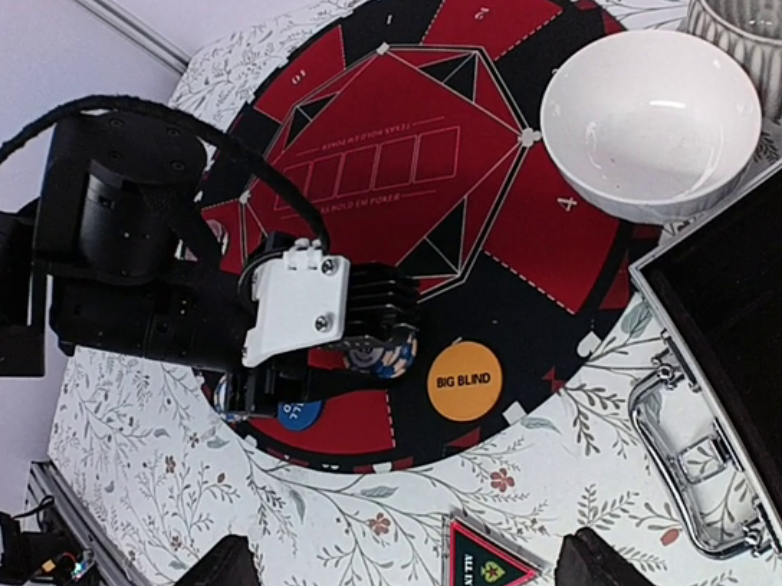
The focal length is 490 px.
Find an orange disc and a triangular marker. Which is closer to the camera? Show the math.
Orange disc: pixel (466, 377), depth: about 29.2 cm
Triangular marker: pixel (486, 570), depth: about 25.0 cm
Depths: 25.0 < 29.2
Closer to the camera: triangular marker
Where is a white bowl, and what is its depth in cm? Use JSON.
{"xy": [651, 114], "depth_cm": 24.5}
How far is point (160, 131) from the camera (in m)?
0.183
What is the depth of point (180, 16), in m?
0.614
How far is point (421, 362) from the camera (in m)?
0.313
